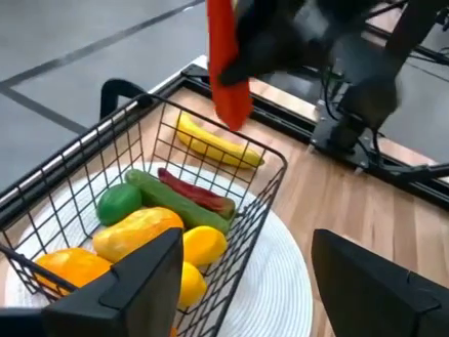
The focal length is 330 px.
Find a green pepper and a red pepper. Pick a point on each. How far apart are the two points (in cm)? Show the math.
Green pepper: pixel (155, 195), depth ≈ 44.0 cm
Red pepper: pixel (191, 192), depth ≈ 48.1 cm
Gap in the image plane ≈ 4.4 cm
Depth gap = 48.1 - 44.0 = 4.1 cm
Straight-line distance = sqrt(gap in the image plane^2 + depth gap^2) = sqrt(4.4^2 + 4.1^2) = 6.0 cm
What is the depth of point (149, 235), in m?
0.368
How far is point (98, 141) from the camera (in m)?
0.530
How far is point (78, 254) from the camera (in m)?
0.343
